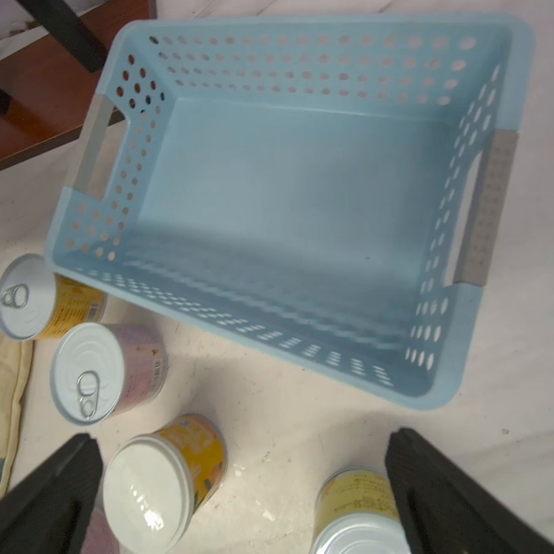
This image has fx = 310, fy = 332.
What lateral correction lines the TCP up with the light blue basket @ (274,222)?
29mm to the right.
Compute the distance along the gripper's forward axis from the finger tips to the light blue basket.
213mm.
